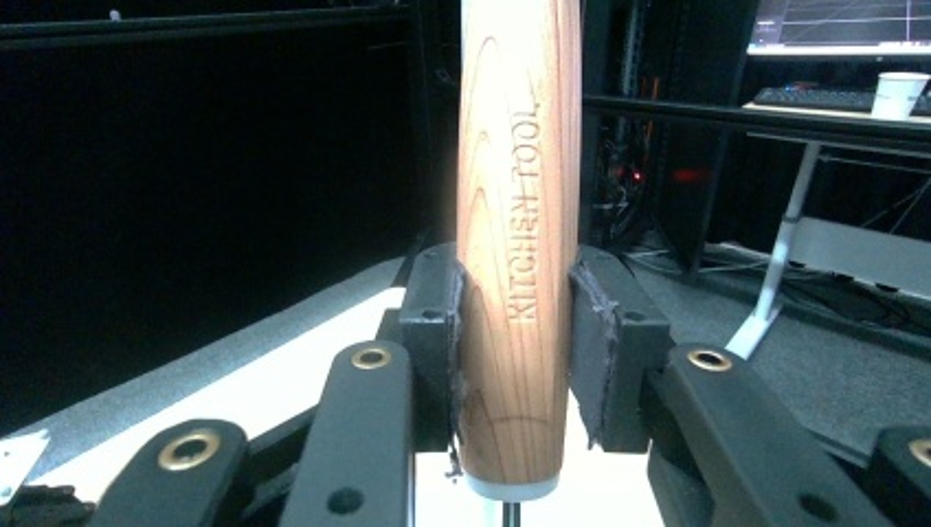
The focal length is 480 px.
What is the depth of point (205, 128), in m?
1.12
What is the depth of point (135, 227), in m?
1.09
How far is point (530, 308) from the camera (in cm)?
9.1
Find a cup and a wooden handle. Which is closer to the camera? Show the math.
Cup: pixel (903, 93), depth: about 87.4 cm
Wooden handle: pixel (519, 220), depth: about 8.9 cm
Depths: 8.9 < 87.4
Closer to the camera: wooden handle
